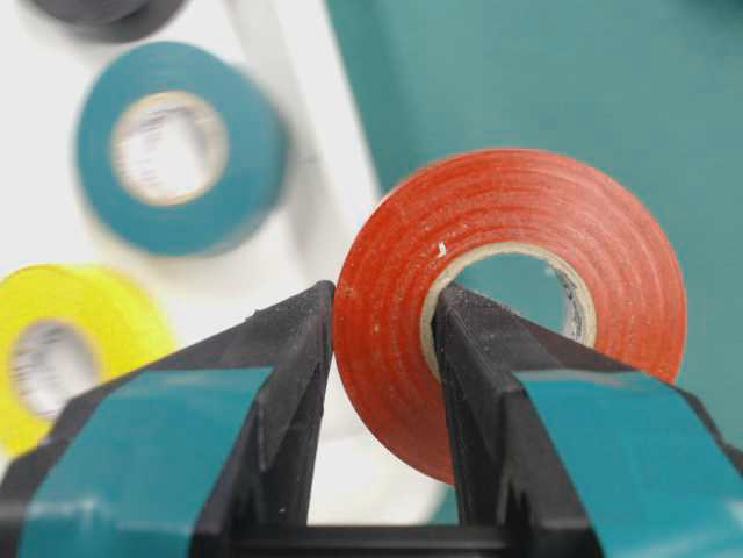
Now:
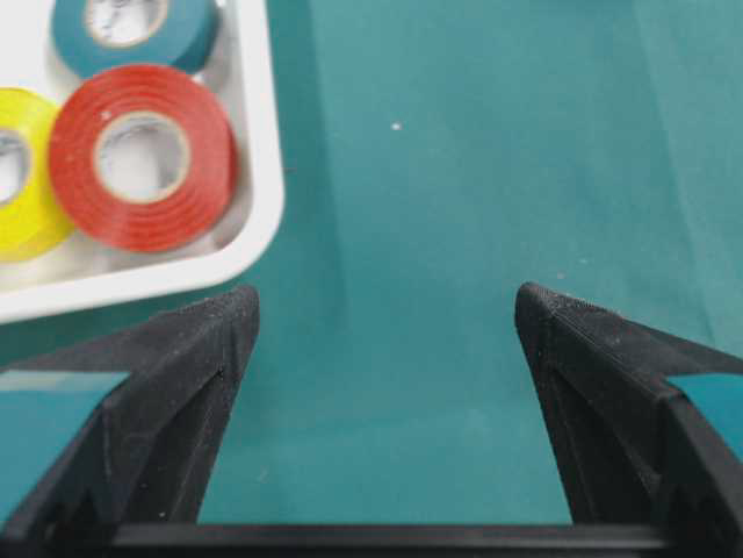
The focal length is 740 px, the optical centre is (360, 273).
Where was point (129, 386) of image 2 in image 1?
on the gripper
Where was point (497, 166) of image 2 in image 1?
[703, 321]
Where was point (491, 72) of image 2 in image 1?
[683, 183]
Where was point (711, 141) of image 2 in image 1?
out of view
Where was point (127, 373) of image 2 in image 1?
on the gripper
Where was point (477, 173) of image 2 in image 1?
hidden
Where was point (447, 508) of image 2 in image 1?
out of view
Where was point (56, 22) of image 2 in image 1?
[87, 171]
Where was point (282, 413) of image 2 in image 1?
out of view
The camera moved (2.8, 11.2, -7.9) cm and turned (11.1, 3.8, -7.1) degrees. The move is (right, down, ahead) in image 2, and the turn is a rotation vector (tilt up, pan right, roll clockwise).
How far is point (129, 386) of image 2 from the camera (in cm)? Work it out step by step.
In image 1: it moves with the camera, so can't triangulate
Depth by eye ≈ 8.8 cm
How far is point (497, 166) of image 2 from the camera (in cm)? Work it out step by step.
In image 1: (703, 321)
Lens distortion: small
Corrected for the turn = (703, 321) rotated by (-11.1, -3.8, 7.1) degrees = (639, 505)
Shift in y = 505 - 166 = 339 px
Pixels from centre = 505 - 273 = 232 px
Depth = (focal length * move down - pixels from centre * move ahead) / shift = (740 * 11.2 - 232 * (-7.9)) / 339 = (8288 - (-1832.8)) / 339 = 10120.8 / 339 = 29.9 cm
